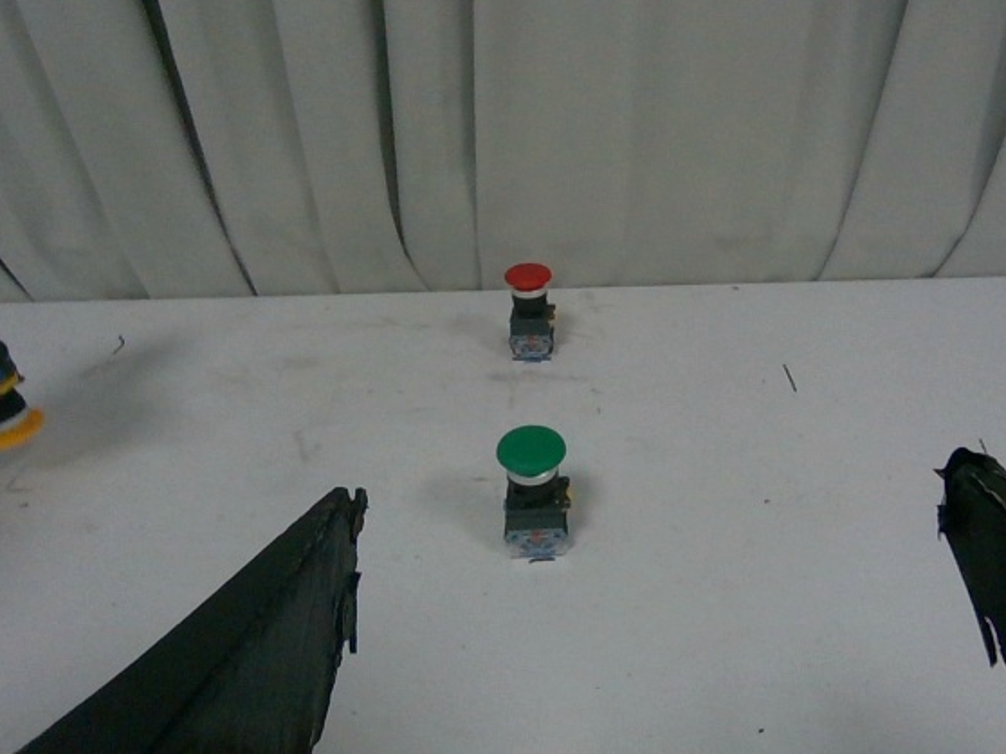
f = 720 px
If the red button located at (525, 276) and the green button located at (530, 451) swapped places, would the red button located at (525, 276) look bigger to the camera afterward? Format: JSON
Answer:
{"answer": "yes"}
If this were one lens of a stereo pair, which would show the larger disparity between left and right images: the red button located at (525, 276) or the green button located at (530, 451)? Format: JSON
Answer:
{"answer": "the green button"}
